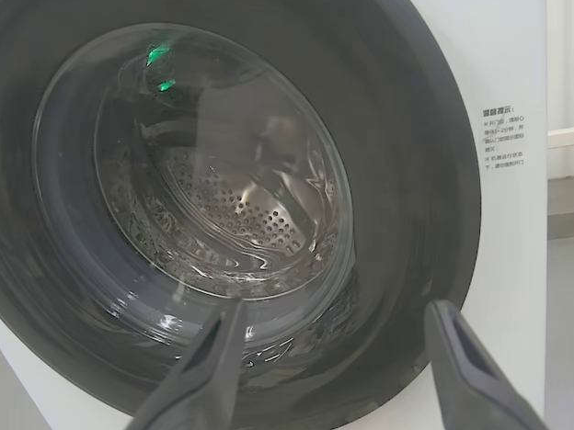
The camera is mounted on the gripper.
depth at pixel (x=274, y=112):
39 cm.
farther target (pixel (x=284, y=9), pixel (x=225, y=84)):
Pixel (x=225, y=84).
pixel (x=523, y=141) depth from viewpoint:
33 cm.
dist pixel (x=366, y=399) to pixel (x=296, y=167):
22 cm.
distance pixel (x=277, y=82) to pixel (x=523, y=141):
19 cm.
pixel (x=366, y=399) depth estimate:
39 cm.
